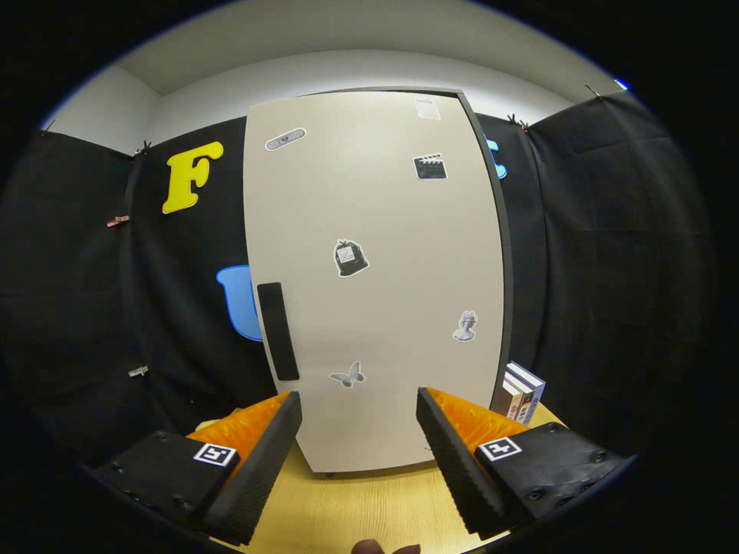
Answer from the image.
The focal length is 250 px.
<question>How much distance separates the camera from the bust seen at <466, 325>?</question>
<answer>34 cm</answer>
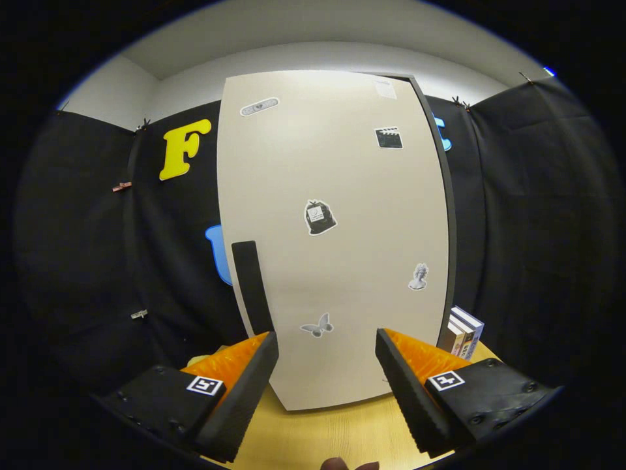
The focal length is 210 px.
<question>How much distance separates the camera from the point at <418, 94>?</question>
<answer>29 cm</answer>
